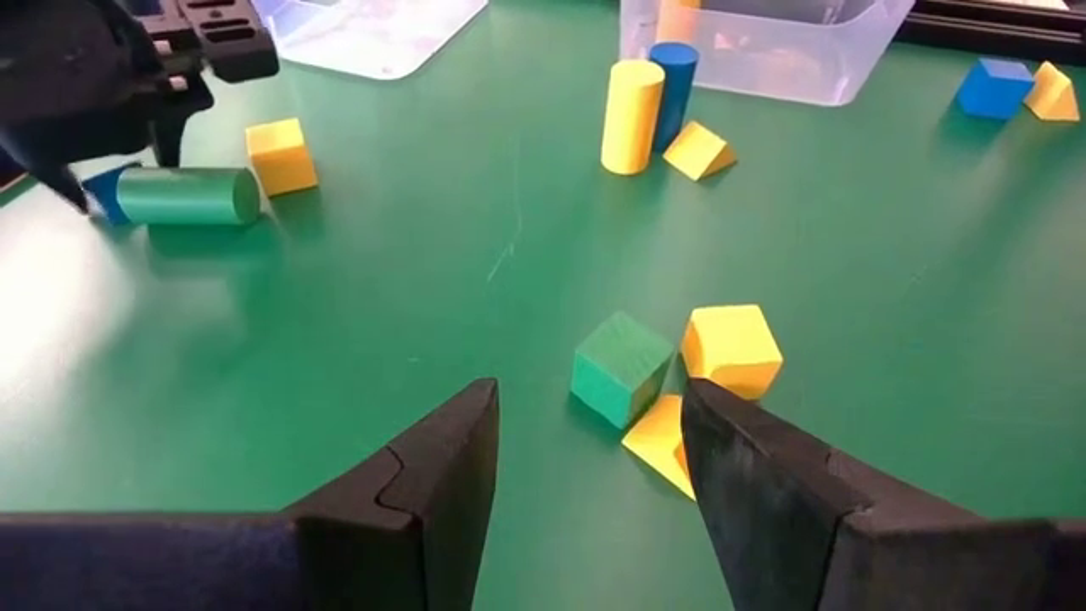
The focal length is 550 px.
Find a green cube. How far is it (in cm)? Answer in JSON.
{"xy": [620, 367], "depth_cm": 21.6}
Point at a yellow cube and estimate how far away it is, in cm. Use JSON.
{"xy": [732, 347], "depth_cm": 22.3}
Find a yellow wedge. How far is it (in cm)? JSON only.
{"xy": [659, 445], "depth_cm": 21.8}
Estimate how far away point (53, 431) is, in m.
0.228
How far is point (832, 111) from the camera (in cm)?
40.2
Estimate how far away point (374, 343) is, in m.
0.261
